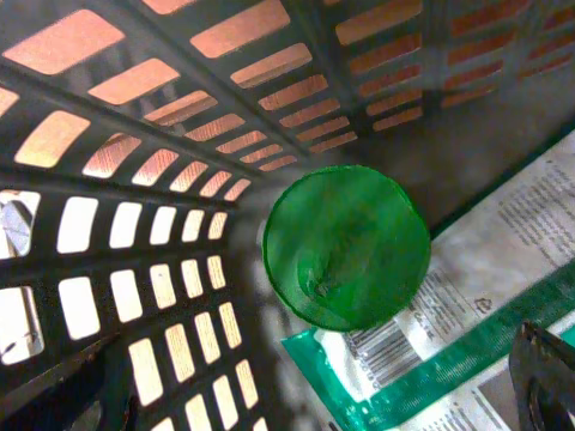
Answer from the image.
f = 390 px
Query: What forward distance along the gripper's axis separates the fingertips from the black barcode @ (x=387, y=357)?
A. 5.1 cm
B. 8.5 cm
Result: B.
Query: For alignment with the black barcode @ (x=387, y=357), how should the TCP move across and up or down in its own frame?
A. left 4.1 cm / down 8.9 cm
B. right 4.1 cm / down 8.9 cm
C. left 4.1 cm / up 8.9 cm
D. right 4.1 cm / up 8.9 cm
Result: B.
